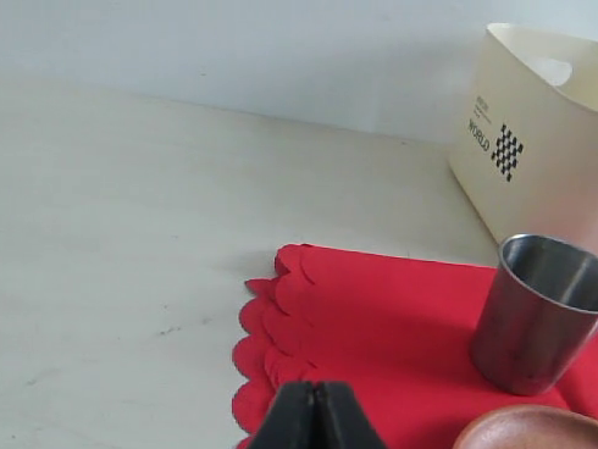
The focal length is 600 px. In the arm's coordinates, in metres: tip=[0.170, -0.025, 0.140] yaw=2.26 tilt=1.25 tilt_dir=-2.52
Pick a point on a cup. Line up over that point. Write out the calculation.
Cup: pixel (544, 311)
Spot straight below the gripper: below the image
Offset right in the image ≈ 0.148 m
Offset up in the image ≈ 0.167 m
Image right, in the arm's axes = (cos(yaw), sin(yaw)) = (cos(2.26), sin(2.26)) = (-0.636, 0.772)
Image up, in the arm's axes = (-sin(yaw), cos(yaw)) = (-0.772, -0.636)
Move = offset right × image right + offset up × image up = 0.148 × (-0.636, 0.772) + 0.167 × (-0.772, -0.636) = (-0.223, 0.008) m
Target = tip + move = (0.170, -0.025) + (-0.223, 0.008) = (-0.053, -0.017) m
Length of the move = √((-0.223)² + 0.008²) = 0.223 m
Lined up to begin with (within 0.02 m)? 0.223 ≥ 0.02, so no
